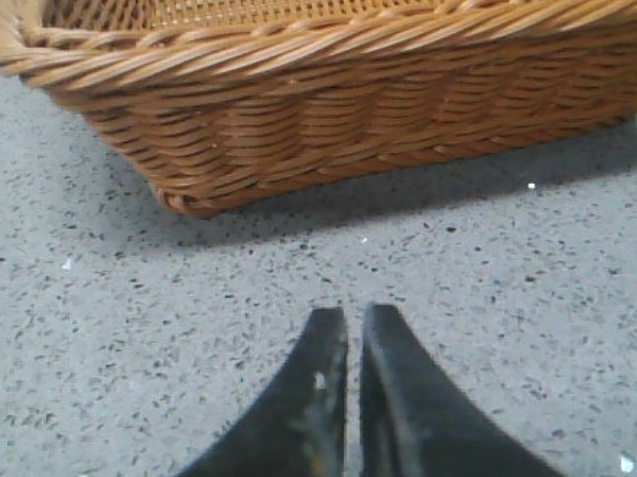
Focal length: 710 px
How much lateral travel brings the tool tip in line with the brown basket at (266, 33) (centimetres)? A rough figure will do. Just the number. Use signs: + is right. -2
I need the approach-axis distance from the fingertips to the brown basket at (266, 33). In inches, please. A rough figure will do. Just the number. 3
